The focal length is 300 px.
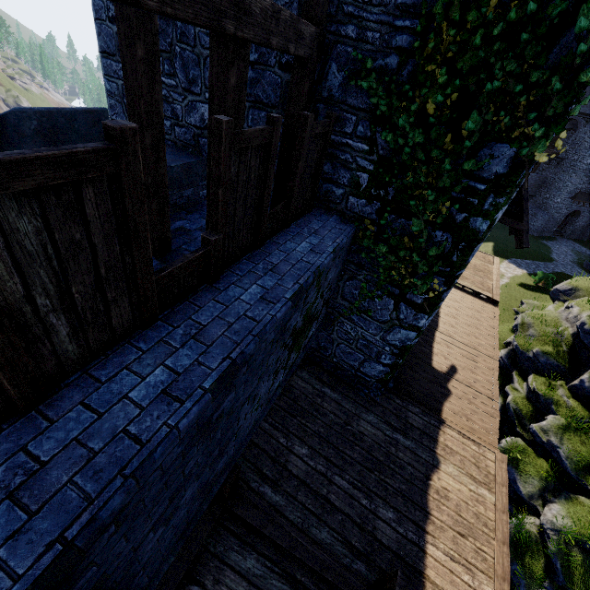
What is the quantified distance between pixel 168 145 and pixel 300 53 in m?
4.71

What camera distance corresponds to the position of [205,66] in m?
5.98

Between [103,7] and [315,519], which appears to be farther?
[103,7]

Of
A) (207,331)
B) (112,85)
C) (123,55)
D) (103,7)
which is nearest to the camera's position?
(207,331)

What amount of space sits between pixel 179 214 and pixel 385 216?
4568 mm

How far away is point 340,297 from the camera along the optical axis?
6848 millimetres

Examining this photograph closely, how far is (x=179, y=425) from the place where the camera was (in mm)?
2184

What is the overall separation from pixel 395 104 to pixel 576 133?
50134mm

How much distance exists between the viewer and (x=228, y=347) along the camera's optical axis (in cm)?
281

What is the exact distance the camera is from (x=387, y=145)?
16.2ft

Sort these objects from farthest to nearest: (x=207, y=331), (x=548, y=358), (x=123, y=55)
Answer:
(x=548, y=358), (x=123, y=55), (x=207, y=331)

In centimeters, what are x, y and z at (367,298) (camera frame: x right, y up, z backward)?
(158, -7, -644)

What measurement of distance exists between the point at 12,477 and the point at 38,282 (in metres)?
1.16

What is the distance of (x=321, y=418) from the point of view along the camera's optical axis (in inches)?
267

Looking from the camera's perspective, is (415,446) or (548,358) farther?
(548,358)

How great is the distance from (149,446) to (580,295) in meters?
24.8

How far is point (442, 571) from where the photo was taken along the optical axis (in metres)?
5.04

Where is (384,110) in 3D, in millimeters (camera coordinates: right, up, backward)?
(1393, 2864, -4570)

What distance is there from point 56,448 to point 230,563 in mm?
4253

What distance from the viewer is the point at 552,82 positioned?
364cm

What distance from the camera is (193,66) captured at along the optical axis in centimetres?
612

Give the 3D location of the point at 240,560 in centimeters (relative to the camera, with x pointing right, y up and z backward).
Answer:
(-87, -421, -467)

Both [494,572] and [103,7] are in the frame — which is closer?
[494,572]
